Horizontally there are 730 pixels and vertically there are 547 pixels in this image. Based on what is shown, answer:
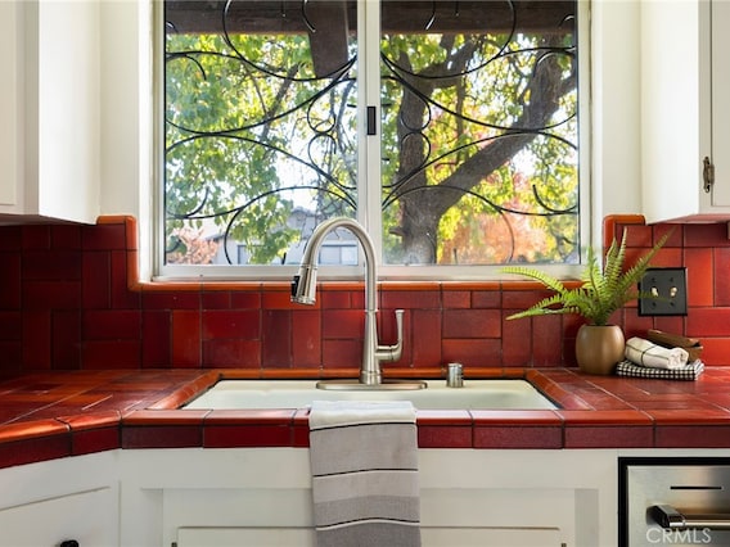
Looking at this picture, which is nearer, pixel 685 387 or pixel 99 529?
pixel 99 529

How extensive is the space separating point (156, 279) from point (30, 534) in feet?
2.66

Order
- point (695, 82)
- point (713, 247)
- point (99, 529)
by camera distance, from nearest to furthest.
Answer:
point (99, 529), point (695, 82), point (713, 247)

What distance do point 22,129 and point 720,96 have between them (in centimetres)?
152

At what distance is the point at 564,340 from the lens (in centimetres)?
151

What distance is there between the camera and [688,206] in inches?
50.0

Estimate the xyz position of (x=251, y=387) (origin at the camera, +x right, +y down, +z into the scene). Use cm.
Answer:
(-30, 30, 147)

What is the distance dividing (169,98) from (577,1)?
4.02 feet

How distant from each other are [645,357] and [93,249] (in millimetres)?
1456

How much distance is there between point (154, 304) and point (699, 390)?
1.34 metres

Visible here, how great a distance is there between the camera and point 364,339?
145 cm

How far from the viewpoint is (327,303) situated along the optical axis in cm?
153

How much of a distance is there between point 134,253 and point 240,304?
319mm

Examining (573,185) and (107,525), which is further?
(573,185)

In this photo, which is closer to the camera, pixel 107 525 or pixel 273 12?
pixel 107 525

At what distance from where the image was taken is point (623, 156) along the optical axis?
5.00ft

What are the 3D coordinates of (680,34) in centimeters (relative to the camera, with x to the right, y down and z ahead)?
(73, -56, 129)

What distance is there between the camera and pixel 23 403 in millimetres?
1130

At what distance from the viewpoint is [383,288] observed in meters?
1.52

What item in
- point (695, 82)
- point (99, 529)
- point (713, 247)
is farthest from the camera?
point (713, 247)

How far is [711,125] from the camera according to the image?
1.22 m

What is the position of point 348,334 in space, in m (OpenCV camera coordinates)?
(-0.04, 0.17, 1.53)

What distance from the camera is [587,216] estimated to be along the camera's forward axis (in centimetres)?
161
